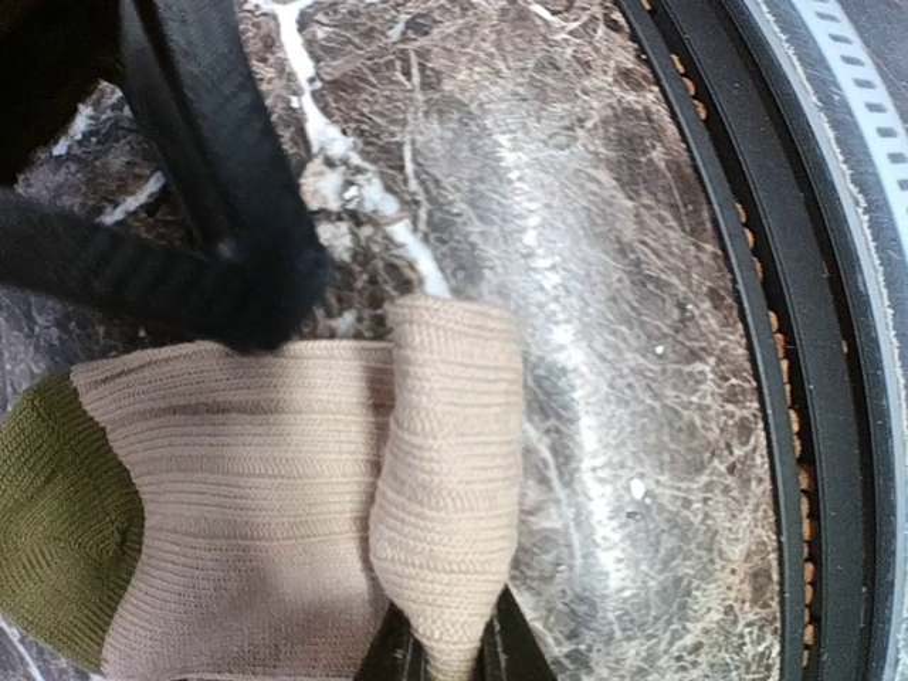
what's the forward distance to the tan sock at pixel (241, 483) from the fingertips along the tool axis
0.7 centimeters

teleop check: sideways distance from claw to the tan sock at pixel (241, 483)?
4.2 centimeters to the left

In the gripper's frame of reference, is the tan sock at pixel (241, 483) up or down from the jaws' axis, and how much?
2.3 centimeters up

